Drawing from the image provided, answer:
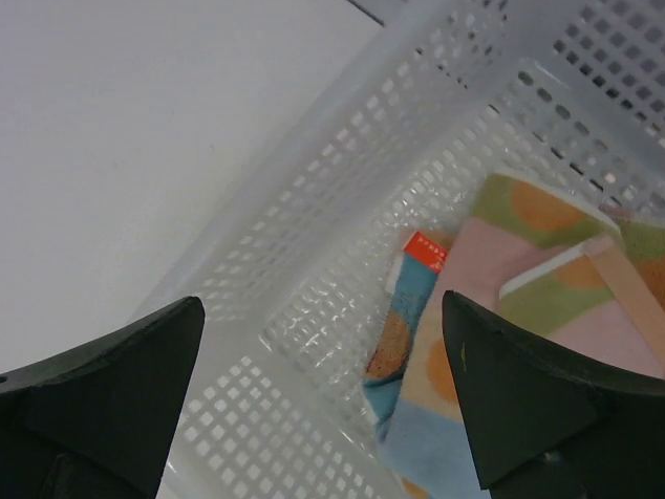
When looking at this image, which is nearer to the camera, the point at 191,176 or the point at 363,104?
the point at 363,104

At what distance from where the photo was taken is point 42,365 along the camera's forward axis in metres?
0.087

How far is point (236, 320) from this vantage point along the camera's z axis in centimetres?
28.2

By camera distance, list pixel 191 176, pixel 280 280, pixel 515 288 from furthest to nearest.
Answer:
1. pixel 191 176
2. pixel 280 280
3. pixel 515 288

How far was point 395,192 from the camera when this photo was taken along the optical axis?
283mm

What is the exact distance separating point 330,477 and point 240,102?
0.880 feet

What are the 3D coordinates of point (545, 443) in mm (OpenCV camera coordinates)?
(40, 36, 76)

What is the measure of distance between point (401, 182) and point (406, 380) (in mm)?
128

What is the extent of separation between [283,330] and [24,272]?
230 mm

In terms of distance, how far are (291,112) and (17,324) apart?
29.3 centimetres

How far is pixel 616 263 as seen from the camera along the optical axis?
213 millimetres

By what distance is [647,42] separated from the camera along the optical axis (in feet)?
0.688

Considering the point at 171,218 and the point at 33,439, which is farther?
the point at 171,218

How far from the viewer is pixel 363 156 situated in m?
0.229

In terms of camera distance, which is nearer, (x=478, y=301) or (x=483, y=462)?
(x=483, y=462)

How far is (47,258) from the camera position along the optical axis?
1.115 feet

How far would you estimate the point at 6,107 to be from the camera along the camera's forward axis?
1.106 feet

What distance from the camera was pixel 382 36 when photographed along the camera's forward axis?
0.180 meters

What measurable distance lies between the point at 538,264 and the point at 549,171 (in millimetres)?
70

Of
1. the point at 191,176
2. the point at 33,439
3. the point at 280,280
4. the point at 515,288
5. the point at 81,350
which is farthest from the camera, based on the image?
the point at 191,176

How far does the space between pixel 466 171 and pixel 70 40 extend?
0.318 meters

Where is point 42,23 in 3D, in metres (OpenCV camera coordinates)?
(-0.229, -0.178, 0.326)

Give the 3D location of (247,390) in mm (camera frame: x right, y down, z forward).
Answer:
(-56, 92, 269)
